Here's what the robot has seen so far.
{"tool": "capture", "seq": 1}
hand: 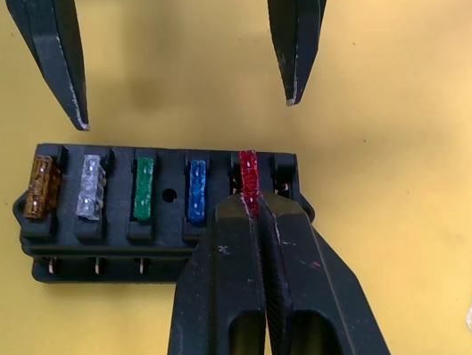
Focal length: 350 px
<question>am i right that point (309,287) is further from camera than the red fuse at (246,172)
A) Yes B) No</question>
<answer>B</answer>
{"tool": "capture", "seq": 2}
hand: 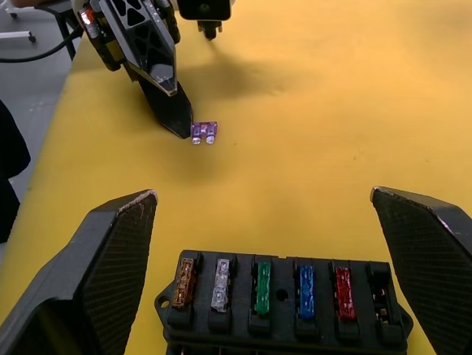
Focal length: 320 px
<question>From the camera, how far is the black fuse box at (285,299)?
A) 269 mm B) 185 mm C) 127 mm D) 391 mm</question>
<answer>C</answer>
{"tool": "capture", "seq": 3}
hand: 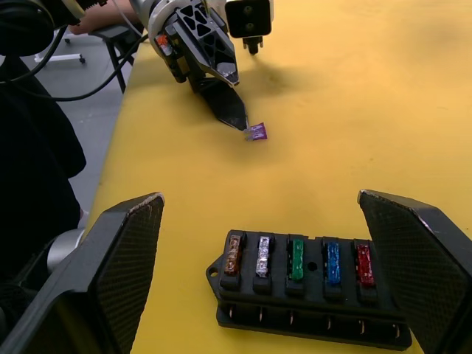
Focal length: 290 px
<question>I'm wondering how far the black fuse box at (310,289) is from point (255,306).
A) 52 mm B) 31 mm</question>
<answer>B</answer>
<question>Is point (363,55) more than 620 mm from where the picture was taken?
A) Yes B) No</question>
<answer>B</answer>
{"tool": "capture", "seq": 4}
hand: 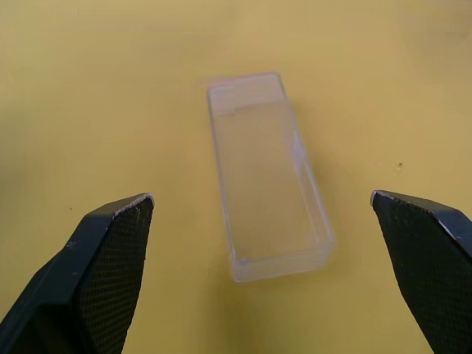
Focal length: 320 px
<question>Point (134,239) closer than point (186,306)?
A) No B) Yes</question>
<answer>B</answer>
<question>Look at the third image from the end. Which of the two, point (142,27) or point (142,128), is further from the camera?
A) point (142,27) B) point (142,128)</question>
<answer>B</answer>
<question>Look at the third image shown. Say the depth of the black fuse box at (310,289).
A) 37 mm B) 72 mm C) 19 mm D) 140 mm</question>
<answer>D</answer>
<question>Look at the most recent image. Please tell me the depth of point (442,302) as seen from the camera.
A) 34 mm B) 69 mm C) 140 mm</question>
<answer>B</answer>
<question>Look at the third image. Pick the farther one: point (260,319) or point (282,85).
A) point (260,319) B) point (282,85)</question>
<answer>B</answer>
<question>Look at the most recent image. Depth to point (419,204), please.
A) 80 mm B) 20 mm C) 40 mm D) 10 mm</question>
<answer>A</answer>
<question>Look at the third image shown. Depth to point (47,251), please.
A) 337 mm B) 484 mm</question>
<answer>A</answer>
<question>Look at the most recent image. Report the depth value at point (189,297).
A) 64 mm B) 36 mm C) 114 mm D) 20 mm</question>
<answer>C</answer>
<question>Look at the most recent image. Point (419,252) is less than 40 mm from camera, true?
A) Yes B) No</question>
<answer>B</answer>
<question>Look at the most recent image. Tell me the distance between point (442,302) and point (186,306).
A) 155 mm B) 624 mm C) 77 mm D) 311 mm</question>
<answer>C</answer>
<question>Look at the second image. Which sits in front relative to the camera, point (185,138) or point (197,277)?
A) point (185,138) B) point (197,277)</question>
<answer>B</answer>
